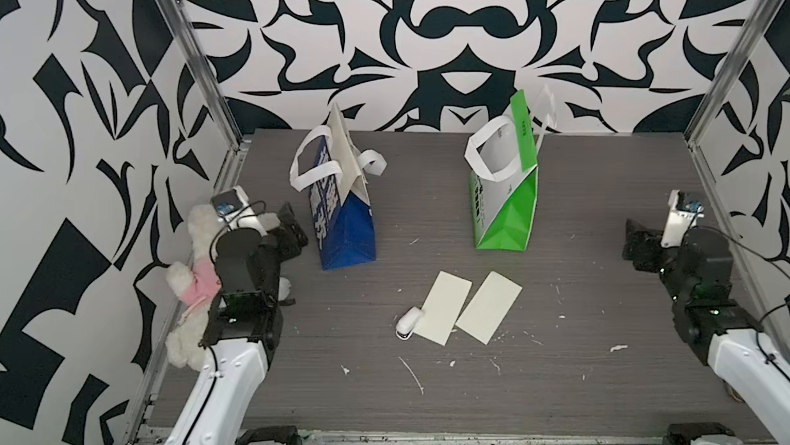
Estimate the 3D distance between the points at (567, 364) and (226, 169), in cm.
92.9
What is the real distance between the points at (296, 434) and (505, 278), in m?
0.470
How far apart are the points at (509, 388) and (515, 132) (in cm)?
45.5
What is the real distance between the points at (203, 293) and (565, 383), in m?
0.657
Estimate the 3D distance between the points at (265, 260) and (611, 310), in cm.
64.4
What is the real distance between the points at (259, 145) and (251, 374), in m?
0.790
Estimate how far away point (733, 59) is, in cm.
108.0
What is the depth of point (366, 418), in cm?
81.8
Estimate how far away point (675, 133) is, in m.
1.274
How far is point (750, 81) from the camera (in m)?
1.069
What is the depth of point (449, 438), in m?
0.818
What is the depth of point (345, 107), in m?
1.203
